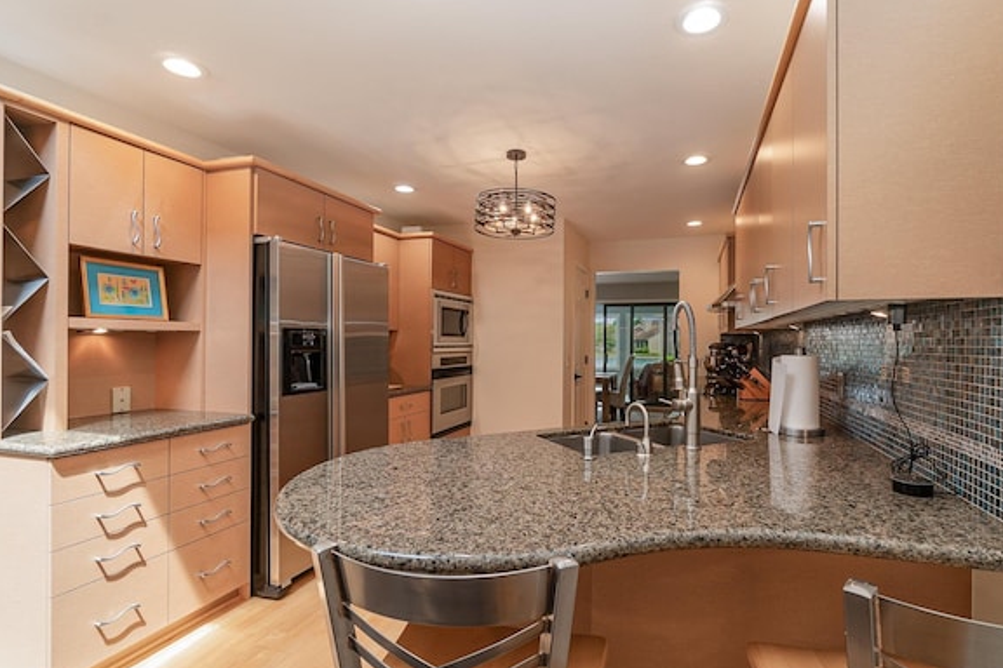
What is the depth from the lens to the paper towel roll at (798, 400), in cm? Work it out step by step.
Edges: (796, 354), (796, 437)
Physical span across the line of sight ≈ 32.1 cm
Span in pixels = 437 - 354 = 83 px
Focal length ≈ 500 px
Distance = focal length × physical span / span in pixels = 500 × 32.1 / 83 = 193.4 cm
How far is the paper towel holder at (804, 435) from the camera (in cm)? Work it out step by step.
Edges: (778, 435), (825, 434)
Physical span across the line of sight ≈ 17.9 cm
Span in pixels = √((825 - 778)² + (435 - 434)²) = 47 px
Distance = focal length × physical span / span in pixels = 500 × 17.9 / 47 = 190.4 cm
